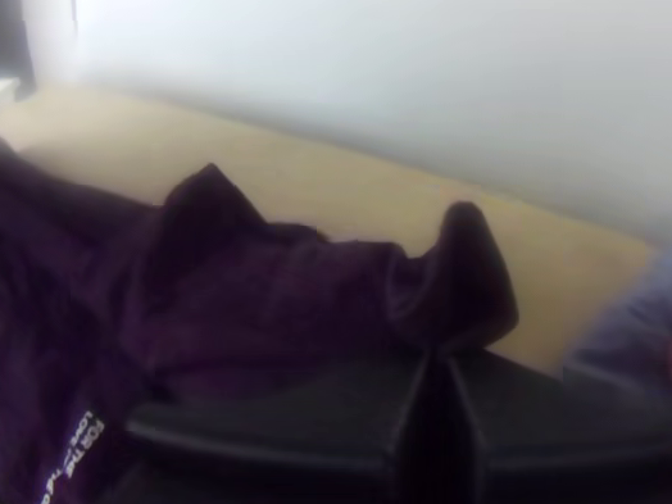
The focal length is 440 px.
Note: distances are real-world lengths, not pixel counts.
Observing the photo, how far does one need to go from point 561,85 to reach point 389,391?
0.48 metres

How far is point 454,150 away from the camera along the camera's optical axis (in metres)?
0.55

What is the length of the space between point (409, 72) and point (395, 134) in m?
0.09

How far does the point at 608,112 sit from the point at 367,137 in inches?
13.07

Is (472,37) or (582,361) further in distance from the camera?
(472,37)

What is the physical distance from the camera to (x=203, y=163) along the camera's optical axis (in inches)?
15.53

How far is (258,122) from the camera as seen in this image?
72.8cm

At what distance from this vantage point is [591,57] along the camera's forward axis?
14.99 inches

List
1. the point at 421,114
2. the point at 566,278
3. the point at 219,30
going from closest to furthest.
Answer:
the point at 566,278 → the point at 421,114 → the point at 219,30

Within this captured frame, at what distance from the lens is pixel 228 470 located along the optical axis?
39 millimetres

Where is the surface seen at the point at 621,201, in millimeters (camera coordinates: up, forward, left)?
(60, 452, -343)

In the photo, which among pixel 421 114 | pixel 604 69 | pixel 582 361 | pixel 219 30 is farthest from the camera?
pixel 219 30

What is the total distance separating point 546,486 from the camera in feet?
0.11

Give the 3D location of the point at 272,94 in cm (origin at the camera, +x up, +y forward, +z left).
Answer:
(24.8, 67.4, 11.0)

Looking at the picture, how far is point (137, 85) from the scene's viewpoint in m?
0.90

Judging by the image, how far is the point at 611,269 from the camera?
0.27 metres

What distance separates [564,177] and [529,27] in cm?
19.0

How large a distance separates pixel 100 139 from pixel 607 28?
0.57 meters

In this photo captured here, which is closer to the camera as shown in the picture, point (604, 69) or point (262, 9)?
point (604, 69)

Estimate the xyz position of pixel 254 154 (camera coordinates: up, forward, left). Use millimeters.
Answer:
(89, 400, 78)

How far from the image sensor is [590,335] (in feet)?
0.67

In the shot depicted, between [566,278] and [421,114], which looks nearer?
[566,278]

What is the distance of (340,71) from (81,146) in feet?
1.18
